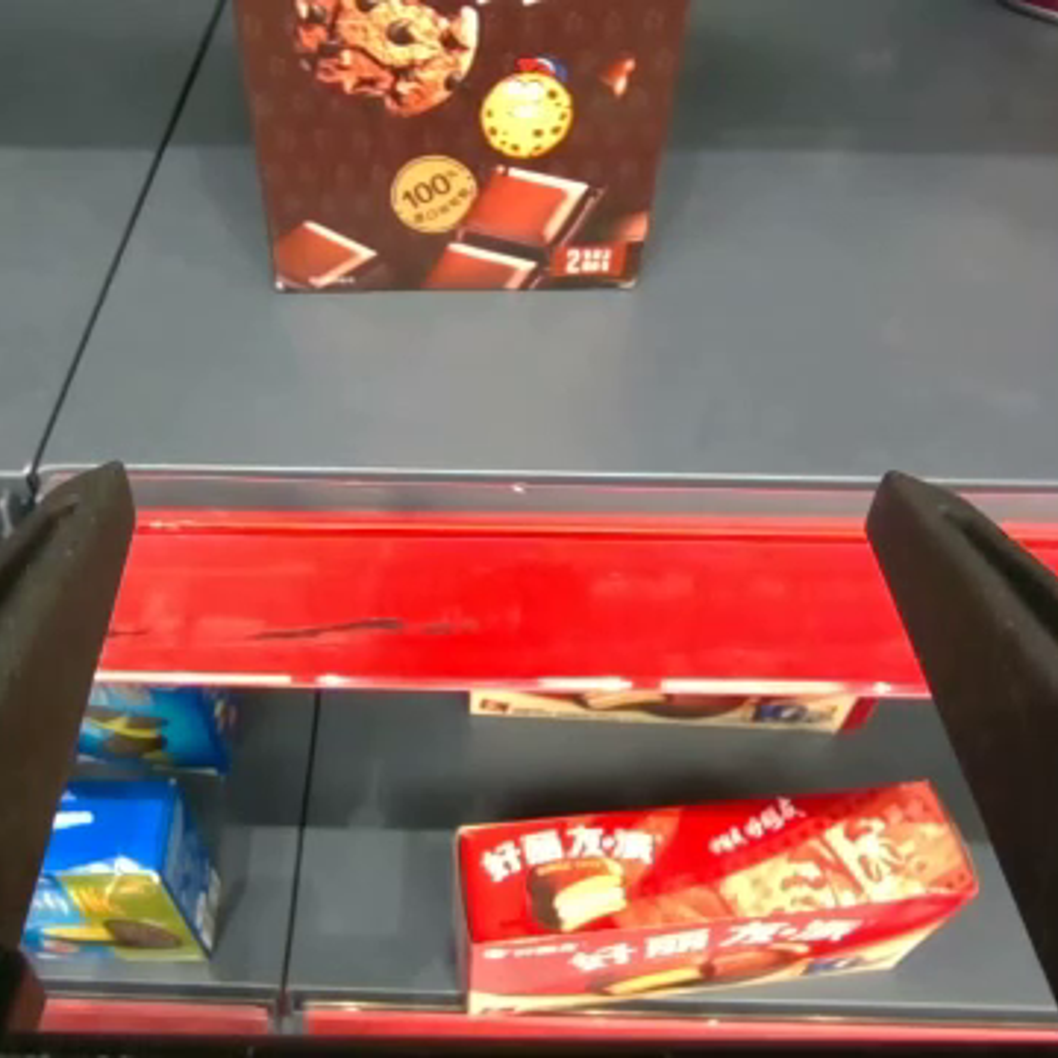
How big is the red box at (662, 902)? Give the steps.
Real size ≈ 24.9 cm
Edge pixels: (464, 922), (970, 872)
Apparent size = √((970 − 464)² + (922 − 872)²) = 508 px
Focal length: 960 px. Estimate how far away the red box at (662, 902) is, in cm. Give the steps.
Depth = focal length × real size / apparent size = 960 × 24.9 / 508 = 47.1 cm
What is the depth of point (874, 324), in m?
0.303
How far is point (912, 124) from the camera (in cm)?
37.2
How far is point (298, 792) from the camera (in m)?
0.606
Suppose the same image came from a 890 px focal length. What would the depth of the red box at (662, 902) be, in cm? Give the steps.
Depth = focal length × real size / apparent size = 890 × 24.9 / 508 = 43.6 cm
